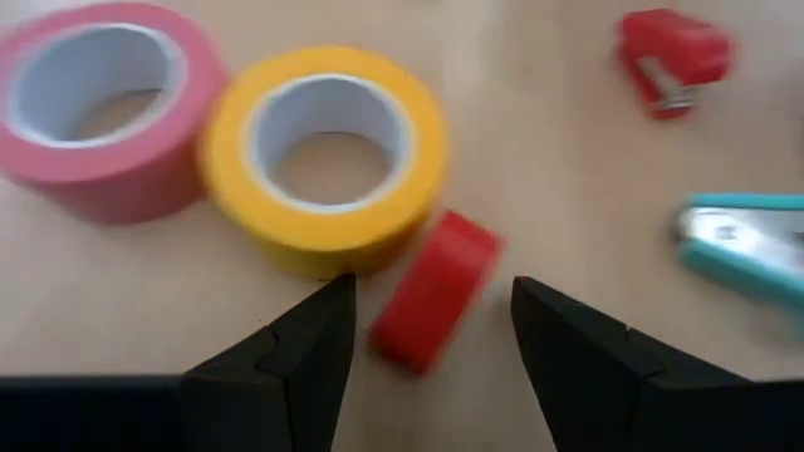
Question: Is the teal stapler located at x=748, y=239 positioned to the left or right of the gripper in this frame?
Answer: Right, that's it.

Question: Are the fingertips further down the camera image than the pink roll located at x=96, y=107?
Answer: Yes.

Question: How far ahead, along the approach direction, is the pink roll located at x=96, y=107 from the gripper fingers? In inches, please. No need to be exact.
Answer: Roughly 1 in.

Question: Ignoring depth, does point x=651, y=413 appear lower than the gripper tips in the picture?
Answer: Yes.

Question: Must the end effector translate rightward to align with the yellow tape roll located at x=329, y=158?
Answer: No.

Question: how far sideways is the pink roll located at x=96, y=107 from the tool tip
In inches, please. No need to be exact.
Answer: Maybe 4 in left.

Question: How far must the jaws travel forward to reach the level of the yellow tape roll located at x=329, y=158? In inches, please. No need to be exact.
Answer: The yellow tape roll located at x=329, y=158 is 1 in ahead.

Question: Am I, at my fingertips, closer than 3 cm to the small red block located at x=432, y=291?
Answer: Yes.

